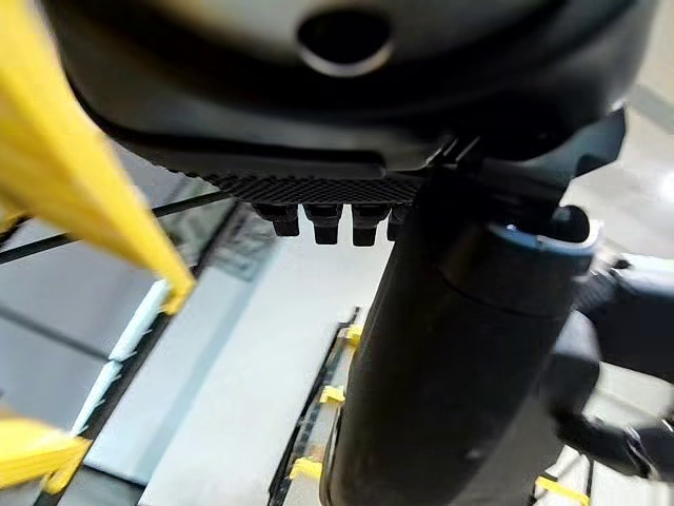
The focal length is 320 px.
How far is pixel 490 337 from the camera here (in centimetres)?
6.4

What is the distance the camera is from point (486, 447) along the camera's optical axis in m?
0.077

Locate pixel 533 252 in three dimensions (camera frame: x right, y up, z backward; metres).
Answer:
(0.032, 0.002, -0.056)

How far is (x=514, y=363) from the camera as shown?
0.066 metres

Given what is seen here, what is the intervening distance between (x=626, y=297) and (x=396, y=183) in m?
0.184

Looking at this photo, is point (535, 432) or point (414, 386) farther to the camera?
point (535, 432)

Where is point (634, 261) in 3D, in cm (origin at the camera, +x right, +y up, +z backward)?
(17.8, 0.3, -19.7)

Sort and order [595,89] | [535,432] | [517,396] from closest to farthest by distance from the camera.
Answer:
[595,89] → [517,396] → [535,432]

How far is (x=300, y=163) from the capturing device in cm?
5.9

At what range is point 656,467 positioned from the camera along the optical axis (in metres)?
0.144

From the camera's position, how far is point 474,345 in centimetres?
6.6

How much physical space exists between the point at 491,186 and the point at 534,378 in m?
0.044

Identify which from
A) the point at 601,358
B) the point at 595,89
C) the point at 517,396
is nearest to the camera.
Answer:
the point at 595,89

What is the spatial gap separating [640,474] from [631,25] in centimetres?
20.5

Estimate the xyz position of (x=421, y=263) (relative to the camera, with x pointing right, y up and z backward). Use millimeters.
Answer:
(14, 1, -64)

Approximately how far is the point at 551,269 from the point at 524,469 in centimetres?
13.3

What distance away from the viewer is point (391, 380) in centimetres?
7.6

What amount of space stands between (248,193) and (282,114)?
39mm

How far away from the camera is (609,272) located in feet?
0.615

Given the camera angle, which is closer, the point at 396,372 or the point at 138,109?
the point at 138,109

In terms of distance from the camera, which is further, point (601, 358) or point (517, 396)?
point (601, 358)

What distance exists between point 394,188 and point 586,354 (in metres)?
0.127

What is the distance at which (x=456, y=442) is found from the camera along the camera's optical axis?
0.255 ft
